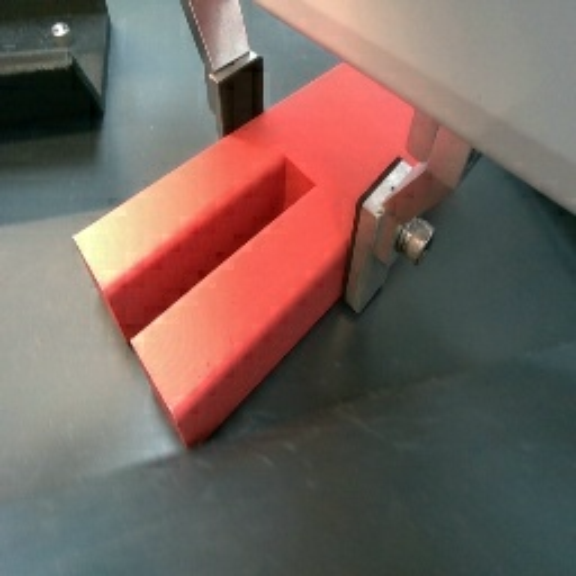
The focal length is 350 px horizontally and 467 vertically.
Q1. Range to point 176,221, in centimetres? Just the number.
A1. 13.0

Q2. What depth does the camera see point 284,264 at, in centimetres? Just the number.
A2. 12.2

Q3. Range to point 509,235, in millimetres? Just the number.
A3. 156

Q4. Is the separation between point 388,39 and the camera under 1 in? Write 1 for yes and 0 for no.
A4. 0

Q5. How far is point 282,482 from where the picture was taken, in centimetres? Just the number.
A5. 8.1

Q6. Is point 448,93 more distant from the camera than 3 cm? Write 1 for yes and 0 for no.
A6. 1

